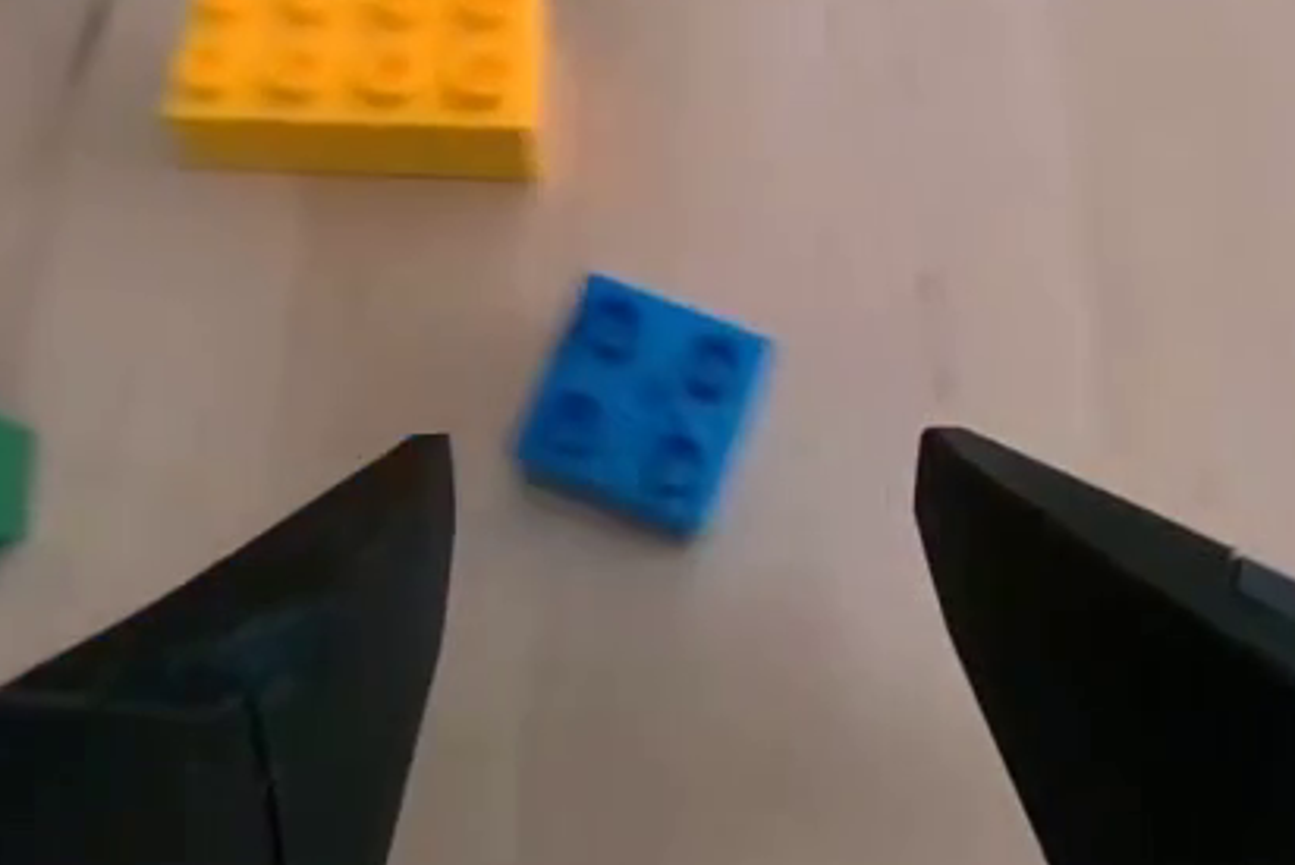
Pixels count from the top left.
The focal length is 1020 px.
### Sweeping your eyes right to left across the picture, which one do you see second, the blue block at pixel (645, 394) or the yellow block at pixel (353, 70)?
the yellow block

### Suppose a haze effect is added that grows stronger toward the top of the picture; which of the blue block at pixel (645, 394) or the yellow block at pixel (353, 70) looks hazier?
the yellow block

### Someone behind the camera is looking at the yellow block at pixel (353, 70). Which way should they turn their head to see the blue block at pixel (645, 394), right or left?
right

